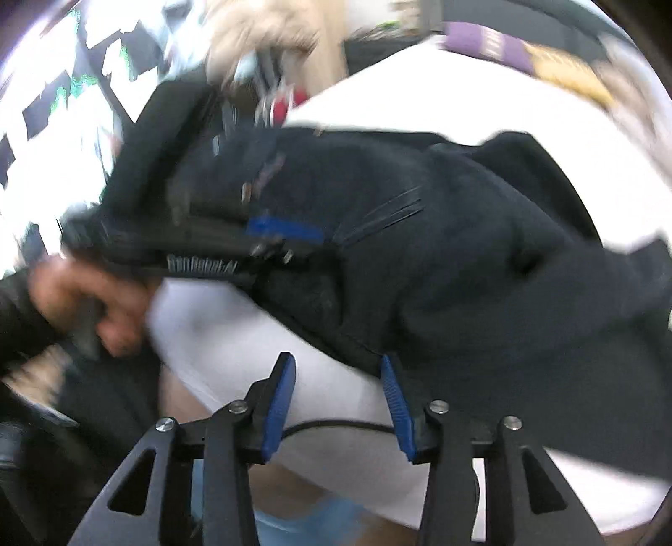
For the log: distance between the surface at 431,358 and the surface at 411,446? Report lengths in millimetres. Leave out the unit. 91
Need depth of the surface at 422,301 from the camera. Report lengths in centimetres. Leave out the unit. 15.5
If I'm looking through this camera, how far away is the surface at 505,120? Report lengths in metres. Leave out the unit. 0.312
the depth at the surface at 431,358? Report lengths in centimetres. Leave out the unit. 14.5
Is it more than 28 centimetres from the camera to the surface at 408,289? no
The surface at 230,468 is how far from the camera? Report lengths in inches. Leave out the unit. 2.4
